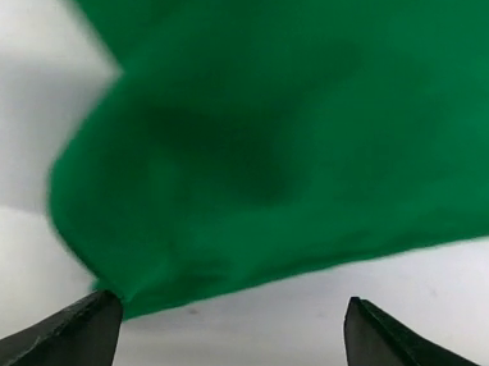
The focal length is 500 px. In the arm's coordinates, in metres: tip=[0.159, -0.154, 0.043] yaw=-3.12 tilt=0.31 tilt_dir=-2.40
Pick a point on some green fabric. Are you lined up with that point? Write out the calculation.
Green fabric: pixel (332, 100)
Where the gripper would land: (212, 239)
Error right in the image ≈ 0.040 m
Error up in the image ≈ 0.045 m
Image right, in the arm's axes = (cos(yaw), sin(yaw)) = (cos(-3.12), sin(-3.12)) = (-1.000, -0.022)
Image up, in the arm's axes = (-sin(yaw), cos(yaw)) = (0.022, -1.000)
Move = error right × image right + error up × image up = 0.040 × (-1.000, -0.022) + 0.045 × (0.022, -1.000) = (-0.039, -0.046) m
New position = tip + move = (0.159, -0.154) + (-0.039, -0.046) = (0.120, -0.200) m
Distance to move = √((-0.039)² + (-0.046)²) = 0.060 m
Lined up (within 0.02 m)? 0.060 ≥ 0.02, so no
